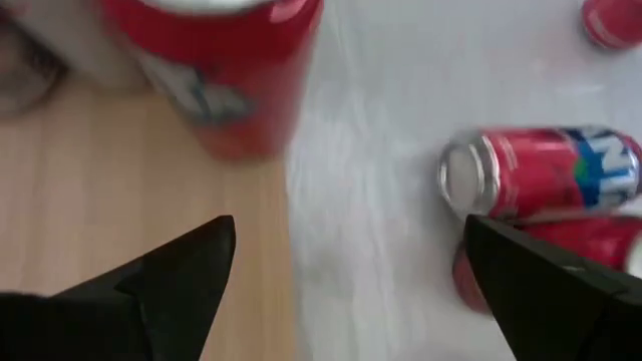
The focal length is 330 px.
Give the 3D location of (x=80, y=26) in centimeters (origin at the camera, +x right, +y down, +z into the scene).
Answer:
(-9.7, -6.3, 13.3)

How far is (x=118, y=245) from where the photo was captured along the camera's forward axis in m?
0.173

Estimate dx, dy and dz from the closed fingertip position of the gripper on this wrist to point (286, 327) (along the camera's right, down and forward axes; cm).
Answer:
(-2.8, 6.2, 7.0)

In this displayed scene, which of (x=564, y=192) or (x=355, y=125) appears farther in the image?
(x=355, y=125)

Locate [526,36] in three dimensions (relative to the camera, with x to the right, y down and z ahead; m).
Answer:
(0.190, -0.131, 0.296)

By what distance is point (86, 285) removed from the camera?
63mm

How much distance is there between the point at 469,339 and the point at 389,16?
0.866 feet

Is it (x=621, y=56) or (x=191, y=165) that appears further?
(x=621, y=56)

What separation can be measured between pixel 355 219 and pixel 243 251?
0.296 ft

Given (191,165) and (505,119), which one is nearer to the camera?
(191,165)

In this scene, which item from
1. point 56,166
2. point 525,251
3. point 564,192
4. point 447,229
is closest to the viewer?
point 525,251

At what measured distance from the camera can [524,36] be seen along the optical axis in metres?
0.295

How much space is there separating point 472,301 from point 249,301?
0.520 ft

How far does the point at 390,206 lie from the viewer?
9.68 inches

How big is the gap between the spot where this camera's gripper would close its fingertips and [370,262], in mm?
135

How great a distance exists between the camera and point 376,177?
0.816 feet

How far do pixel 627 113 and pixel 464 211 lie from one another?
206 millimetres

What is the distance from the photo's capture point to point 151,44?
0.284ft

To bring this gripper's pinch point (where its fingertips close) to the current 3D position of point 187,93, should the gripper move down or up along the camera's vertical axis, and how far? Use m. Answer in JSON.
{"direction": "up", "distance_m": 0.047}

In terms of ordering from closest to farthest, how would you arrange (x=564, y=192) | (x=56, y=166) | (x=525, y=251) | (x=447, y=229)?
(x=525, y=251) < (x=56, y=166) < (x=564, y=192) < (x=447, y=229)

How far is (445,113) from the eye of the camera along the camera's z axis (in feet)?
0.880

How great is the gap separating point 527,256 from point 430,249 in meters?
0.170

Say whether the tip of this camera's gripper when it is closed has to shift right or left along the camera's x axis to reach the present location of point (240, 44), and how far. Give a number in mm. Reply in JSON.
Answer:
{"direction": "left", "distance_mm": 31}

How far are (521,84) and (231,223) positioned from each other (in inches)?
11.46

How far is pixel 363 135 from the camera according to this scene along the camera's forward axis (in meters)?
0.254

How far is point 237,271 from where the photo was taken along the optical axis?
7.11 inches

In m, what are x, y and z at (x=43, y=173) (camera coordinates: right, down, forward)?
(-0.148, -0.003, 0.174)
